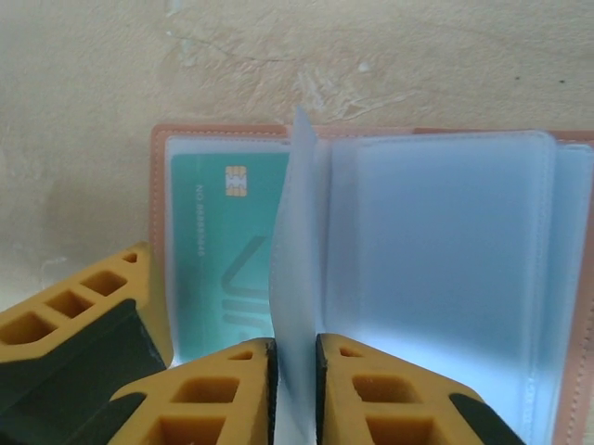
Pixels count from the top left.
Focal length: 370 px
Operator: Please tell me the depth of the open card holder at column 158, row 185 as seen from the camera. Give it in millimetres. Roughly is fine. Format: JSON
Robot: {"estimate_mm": 154}
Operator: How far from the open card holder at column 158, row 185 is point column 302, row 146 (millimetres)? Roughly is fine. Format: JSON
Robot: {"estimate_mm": 66}
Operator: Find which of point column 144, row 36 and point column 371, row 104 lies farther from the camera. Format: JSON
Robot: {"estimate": "point column 144, row 36"}
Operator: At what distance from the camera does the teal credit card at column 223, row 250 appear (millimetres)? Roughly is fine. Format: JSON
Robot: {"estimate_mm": 139}
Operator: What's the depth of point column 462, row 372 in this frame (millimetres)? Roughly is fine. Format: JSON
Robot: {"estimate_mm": 116}
